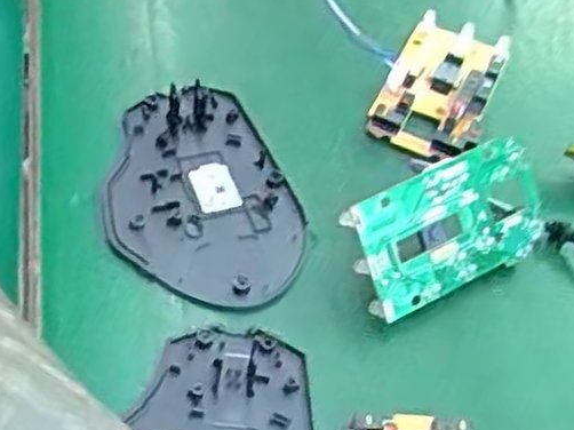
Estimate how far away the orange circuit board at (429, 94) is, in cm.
38.3
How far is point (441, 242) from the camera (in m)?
0.315
